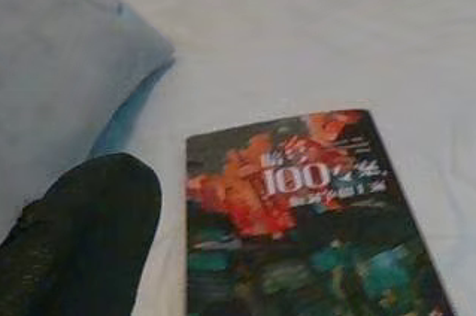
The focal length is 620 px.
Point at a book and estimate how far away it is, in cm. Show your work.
Position in the image: (305, 240)
Edge pixels: (186, 264), (417, 225)
Span in pixels = sqrt((417 - 186)^2 + (264 - 225)^2) = 234 px
Real span: about 14.2 cm
Depth = focal length * real span / span in pixels = 620 * 14.2 / 234 = 37.6 cm
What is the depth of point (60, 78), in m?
0.375
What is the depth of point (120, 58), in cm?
45.8
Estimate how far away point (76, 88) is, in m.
0.383
